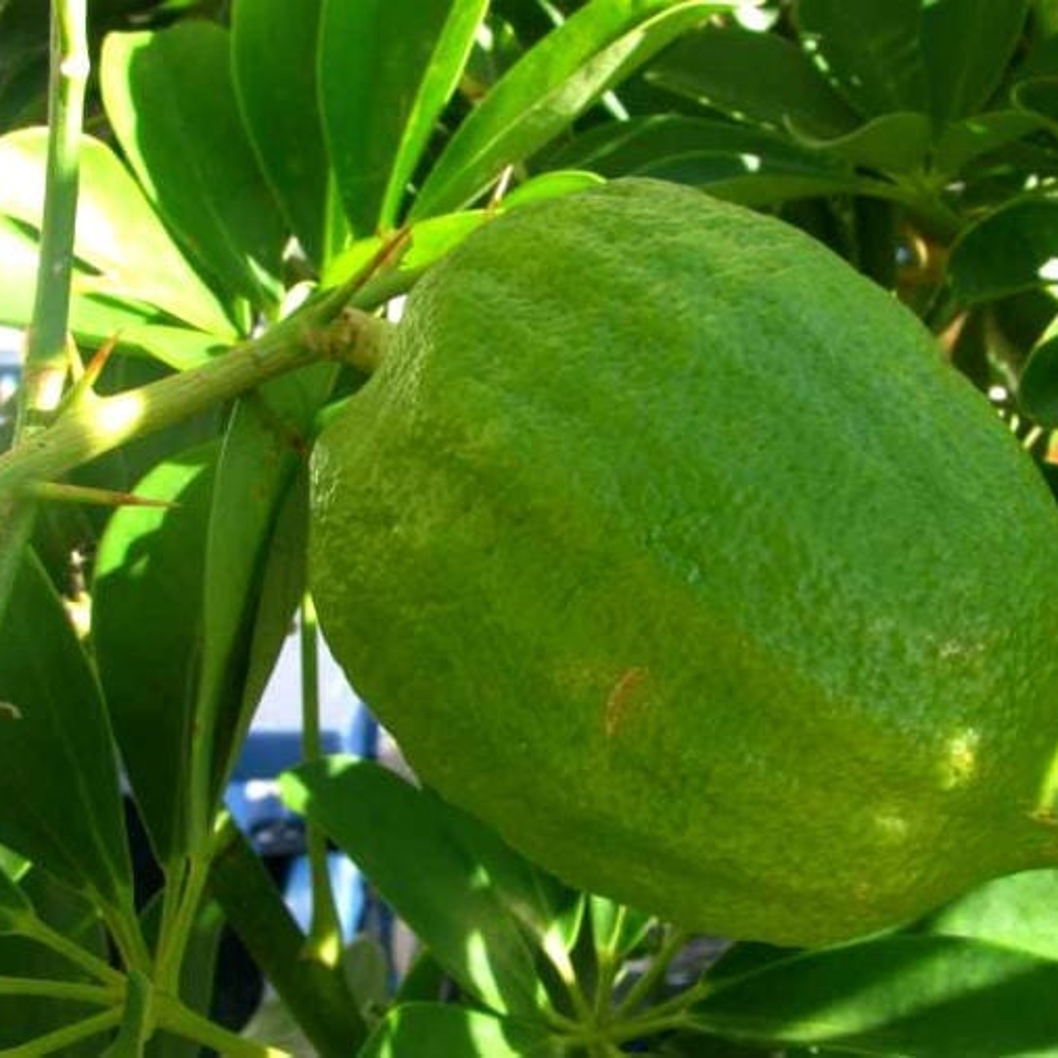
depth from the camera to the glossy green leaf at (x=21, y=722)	407 millimeters
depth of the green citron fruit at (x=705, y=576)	328 millimeters
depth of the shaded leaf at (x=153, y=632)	411 millimeters
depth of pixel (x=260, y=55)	420 millimeters
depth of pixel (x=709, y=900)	340 millimeters
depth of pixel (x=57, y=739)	409 millimeters
